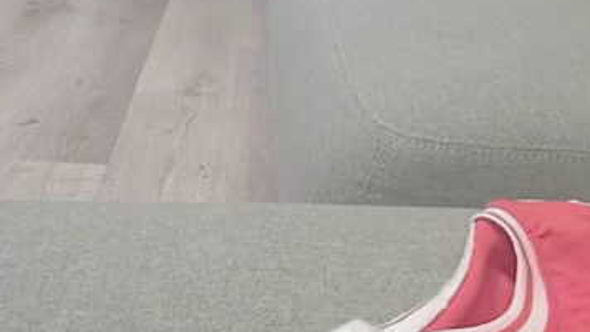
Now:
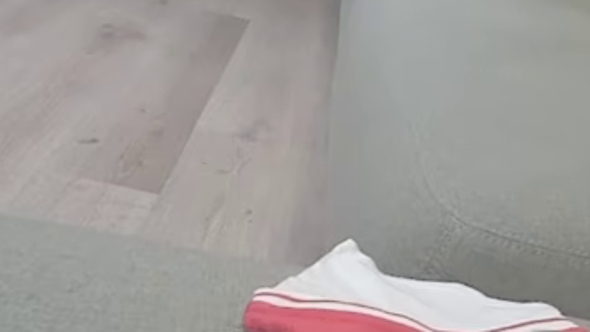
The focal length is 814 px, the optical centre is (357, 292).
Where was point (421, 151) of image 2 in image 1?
[350, 71]
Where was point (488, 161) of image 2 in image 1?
[417, 69]
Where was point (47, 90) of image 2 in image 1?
out of view
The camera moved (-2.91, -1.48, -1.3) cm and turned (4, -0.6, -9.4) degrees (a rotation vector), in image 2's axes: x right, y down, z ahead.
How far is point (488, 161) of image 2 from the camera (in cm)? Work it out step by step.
In image 1: (417, 69)
Lens distortion: small
Without the rotation = (417, 69) rotated by (-4, 0.6, 9.4) degrees = (455, 142)
Parallax in x = 455 - 488 = -33 px
Pixels from centre = 455 - 357 = 98 px
Depth = (focal length * move right - pixels from centre * move ahead) / parallax = (814 * (-2.91) - 98 * (-1.3)) / (-33) = (-2368.74 - (-127.4)) / (-33) = -2241.34 / (-33) = 67.9 cm
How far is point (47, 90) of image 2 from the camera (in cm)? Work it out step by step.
In image 1: out of view, so can't triangulate
Estimated depth ~ 150.8 cm
